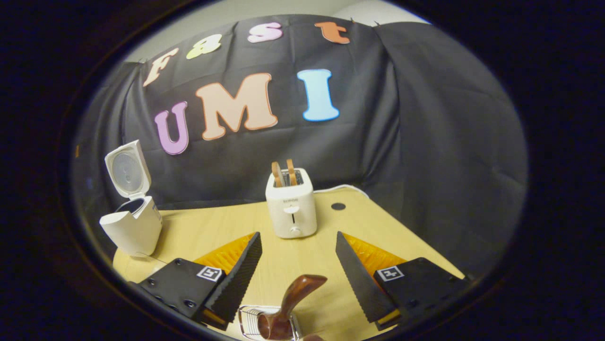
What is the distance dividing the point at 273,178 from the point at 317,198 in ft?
0.80

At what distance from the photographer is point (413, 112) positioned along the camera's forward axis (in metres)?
0.54

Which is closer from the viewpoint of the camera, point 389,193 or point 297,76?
point 297,76

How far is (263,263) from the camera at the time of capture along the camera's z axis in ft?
1.02

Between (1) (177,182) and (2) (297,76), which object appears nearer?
(2) (297,76)

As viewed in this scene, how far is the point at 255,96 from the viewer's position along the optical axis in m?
0.58

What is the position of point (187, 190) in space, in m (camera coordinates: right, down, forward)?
(-0.647, 0.101, 0.664)

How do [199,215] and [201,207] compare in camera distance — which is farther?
[201,207]

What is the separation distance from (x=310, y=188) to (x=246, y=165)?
1.392 ft

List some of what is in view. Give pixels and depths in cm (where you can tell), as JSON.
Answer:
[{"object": "brown wooden spoon handle", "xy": [295, 296]}, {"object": "white toaster", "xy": [290, 209], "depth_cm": 36.2}, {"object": "wire chopstick holder", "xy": [250, 320]}]

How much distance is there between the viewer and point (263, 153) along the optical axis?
2.202 feet

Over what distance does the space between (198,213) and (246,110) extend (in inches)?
22.36

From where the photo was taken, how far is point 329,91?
0.60 meters

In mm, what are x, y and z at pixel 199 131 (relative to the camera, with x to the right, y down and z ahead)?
(-501, -233, 585)

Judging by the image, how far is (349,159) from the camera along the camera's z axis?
0.70m

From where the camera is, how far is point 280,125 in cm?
63.9

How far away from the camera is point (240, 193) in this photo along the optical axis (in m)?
0.72

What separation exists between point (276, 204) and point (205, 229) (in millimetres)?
330
